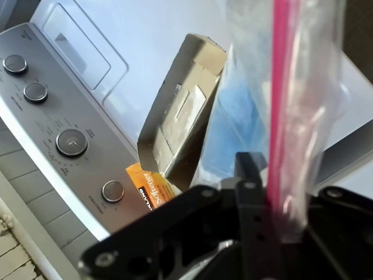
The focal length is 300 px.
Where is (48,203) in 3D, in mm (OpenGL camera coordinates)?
(-414, -192, -918)

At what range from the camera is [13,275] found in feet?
2.47

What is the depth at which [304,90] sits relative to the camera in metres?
0.11

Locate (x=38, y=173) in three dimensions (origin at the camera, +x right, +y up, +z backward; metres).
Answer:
(-0.461, -0.105, -0.955)

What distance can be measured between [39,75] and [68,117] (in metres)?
0.13

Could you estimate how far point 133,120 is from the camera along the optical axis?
0.77 meters

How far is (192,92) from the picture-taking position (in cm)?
49.4

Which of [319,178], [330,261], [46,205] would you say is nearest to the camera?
[330,261]

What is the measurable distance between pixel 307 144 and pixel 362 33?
143.9 centimetres

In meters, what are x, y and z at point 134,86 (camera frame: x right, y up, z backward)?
(-0.128, 0.130, -0.743)

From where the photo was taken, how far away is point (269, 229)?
0.301ft

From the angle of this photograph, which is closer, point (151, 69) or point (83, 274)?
point (83, 274)

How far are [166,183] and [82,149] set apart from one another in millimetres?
232

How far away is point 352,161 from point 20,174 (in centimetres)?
89.3

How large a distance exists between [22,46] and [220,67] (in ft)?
1.87

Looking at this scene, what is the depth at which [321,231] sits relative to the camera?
0.09m

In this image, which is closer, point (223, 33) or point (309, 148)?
point (309, 148)

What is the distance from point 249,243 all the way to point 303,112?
0.170 ft

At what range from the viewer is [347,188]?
0.60m

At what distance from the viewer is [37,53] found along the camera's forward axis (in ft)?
2.56

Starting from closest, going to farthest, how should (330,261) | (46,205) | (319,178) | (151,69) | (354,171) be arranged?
(330,261) < (354,171) < (319,178) < (151,69) < (46,205)

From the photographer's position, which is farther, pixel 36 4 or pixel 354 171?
pixel 36 4

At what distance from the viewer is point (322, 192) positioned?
12.1cm
